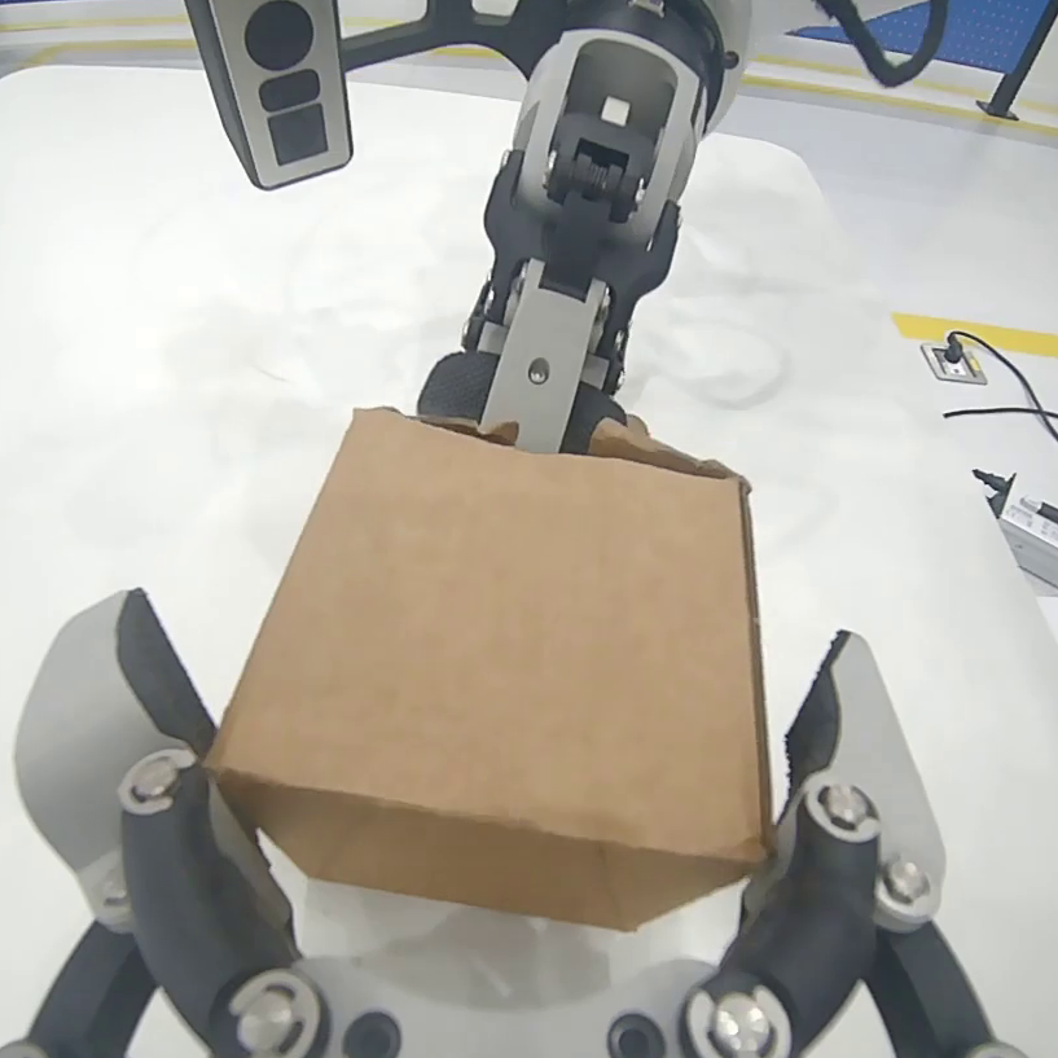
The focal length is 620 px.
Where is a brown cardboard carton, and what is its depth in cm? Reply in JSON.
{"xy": [501, 694], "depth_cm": 9.3}
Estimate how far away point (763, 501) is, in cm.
24.0
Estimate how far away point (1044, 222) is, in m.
1.76
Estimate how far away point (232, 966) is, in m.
0.06
